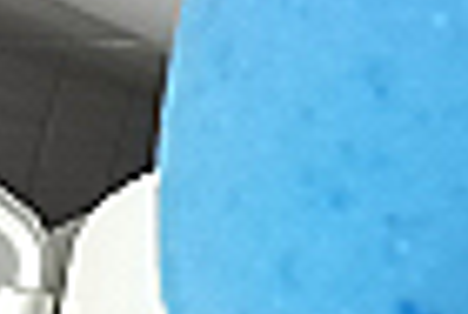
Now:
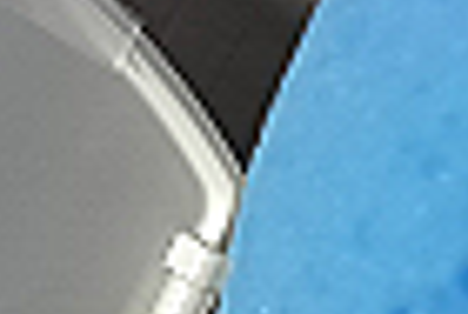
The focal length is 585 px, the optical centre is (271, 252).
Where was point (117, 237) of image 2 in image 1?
out of view
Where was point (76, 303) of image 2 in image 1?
out of view
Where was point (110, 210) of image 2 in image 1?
out of view
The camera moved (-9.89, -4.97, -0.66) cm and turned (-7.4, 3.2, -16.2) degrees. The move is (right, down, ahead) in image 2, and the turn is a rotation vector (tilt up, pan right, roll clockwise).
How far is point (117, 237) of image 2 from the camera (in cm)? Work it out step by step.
In image 1: out of view, so can't triangulate
Estimated depth: about 26.6 cm
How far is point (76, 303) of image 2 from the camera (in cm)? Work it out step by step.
In image 1: out of view, so can't triangulate
Estimated depth: about 26.8 cm
